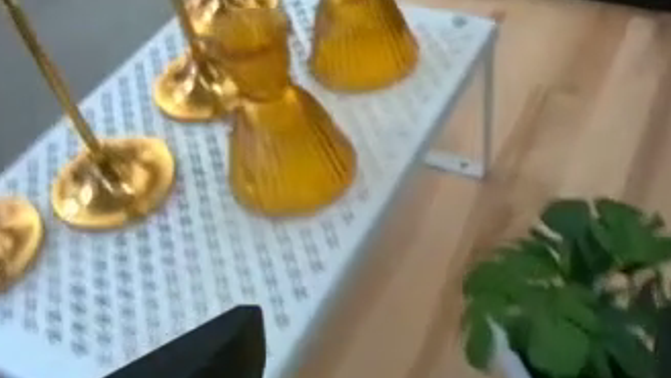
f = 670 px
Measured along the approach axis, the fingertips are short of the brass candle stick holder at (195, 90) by 301 millimetres.
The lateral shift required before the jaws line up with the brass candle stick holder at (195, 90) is 135 millimetres left.
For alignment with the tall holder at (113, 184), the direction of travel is left.
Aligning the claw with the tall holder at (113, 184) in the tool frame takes 163 millimetres left and 46 millimetres down.
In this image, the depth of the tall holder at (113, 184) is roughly 348 millimetres.
